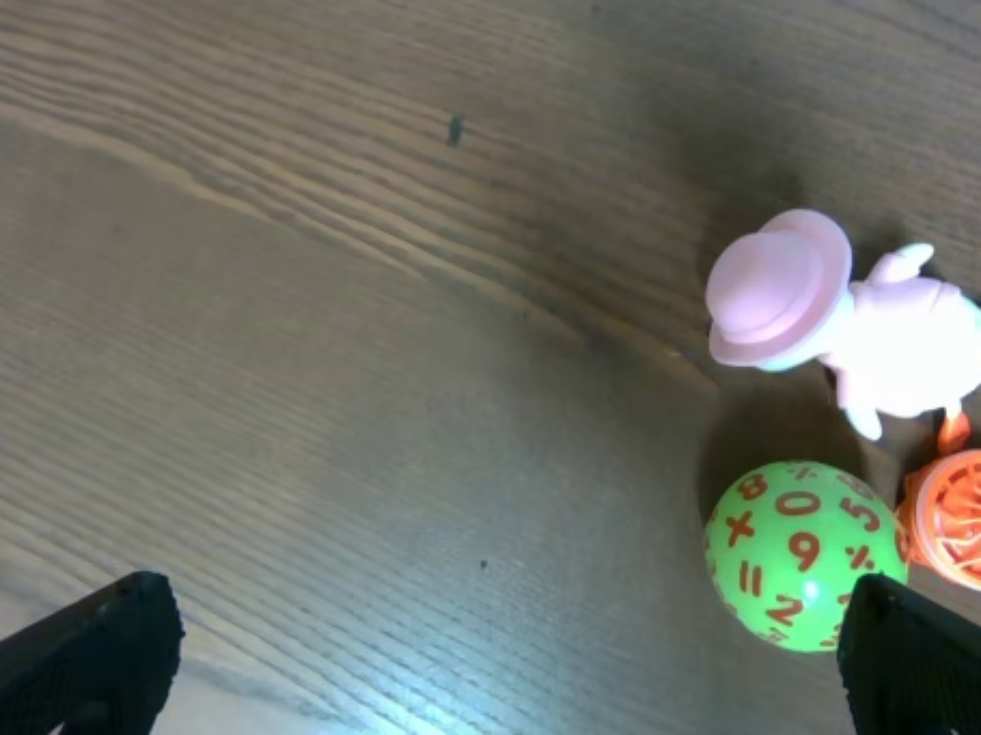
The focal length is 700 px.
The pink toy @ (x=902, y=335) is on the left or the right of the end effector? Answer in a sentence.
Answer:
In this image, the pink toy @ (x=902, y=335) sits on the gripper's right.
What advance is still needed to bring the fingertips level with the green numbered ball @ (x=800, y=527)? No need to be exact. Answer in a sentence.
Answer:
Looking down the gripper's axis, the fingertips are behind the green numbered ball @ (x=800, y=527) by 11 cm.
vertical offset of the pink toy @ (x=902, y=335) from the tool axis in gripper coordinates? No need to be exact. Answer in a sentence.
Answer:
For the arm to point straight at the pink toy @ (x=902, y=335), its up/down shift in the gripper frame is 3 cm down.
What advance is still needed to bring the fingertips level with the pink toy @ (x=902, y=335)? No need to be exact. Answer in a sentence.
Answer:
Depth-wise, along the approach, the pink toy @ (x=902, y=335) lies in front of the fingers by 17 cm.
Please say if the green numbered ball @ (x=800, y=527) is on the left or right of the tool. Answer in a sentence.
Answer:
With respect to the fingers, the green numbered ball @ (x=800, y=527) is located on the right.
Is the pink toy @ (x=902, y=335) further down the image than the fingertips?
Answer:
No.
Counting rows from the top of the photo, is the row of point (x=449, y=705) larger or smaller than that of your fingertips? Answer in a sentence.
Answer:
The row number is larger for point (x=449, y=705).
